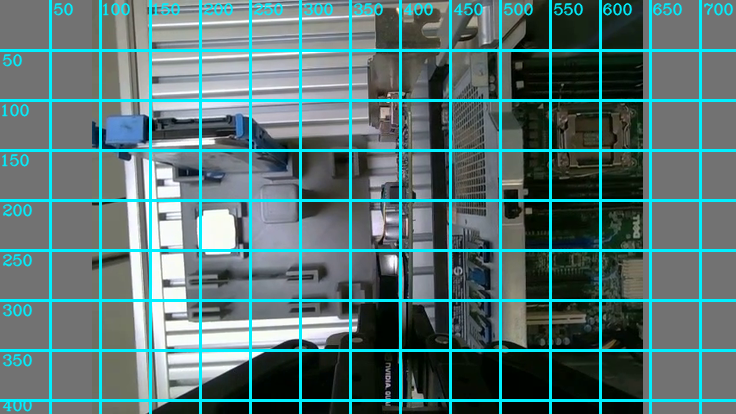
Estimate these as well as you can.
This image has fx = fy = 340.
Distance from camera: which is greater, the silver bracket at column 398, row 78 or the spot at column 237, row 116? The spot at column 237, row 116.
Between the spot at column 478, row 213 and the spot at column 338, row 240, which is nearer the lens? The spot at column 478, row 213.
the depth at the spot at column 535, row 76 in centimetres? 37.2 cm.
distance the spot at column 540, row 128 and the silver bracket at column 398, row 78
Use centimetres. 28.7 cm.
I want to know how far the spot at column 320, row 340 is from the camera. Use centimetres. 39.9 cm.
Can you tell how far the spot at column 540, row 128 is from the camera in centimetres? 37.4 cm.
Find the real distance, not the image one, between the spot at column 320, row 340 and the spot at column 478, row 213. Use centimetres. 24.5 cm.
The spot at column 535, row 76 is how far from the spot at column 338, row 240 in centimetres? 28.5 cm.
